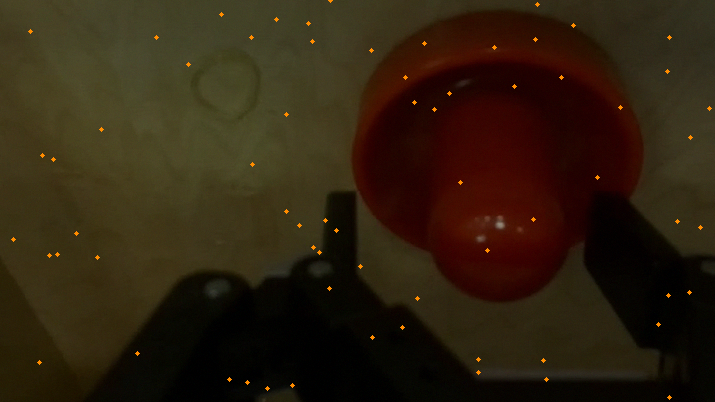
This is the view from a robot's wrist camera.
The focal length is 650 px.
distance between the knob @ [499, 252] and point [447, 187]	19 millimeters
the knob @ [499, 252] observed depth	133 millimeters
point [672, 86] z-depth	168 millimeters
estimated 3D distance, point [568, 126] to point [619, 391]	79 millimeters
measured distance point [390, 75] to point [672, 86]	76 millimeters
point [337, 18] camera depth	164 millimeters
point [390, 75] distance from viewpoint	156 millimeters
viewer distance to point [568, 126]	158 millimeters
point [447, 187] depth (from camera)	141 millimeters
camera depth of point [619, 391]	95 millimeters
